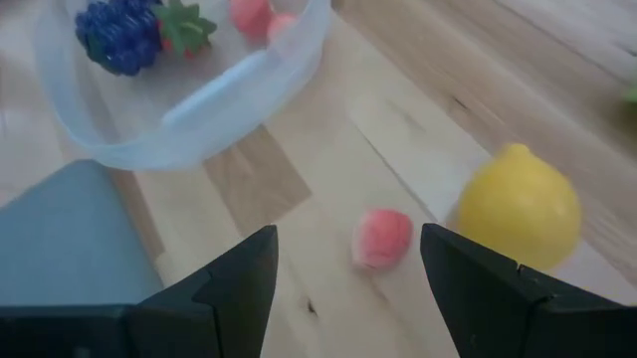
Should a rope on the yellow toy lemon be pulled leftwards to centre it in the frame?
Yes
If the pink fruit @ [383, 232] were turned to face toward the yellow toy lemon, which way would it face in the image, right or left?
Right
